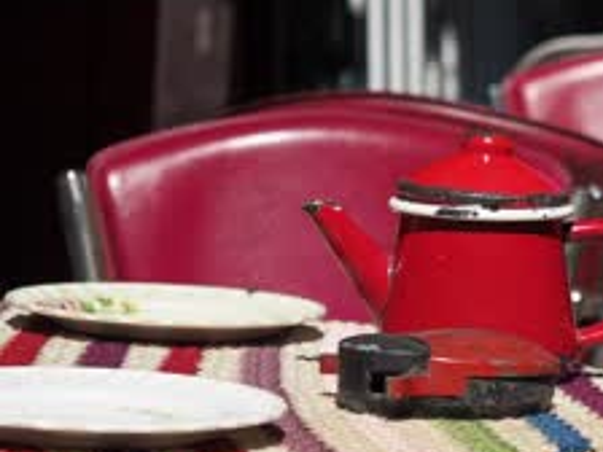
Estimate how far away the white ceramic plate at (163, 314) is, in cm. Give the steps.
Opposite edges: (4, 300), (321, 318)
True size ≈ 31.8 cm
Size in the image = √((321 - 4)² + (318 - 300)²) = 318 px
Focal length ≈ 2770 px
Depth = focal length × true size / size in the image = 2770 × 31.8 / 318 = 277.0 cm
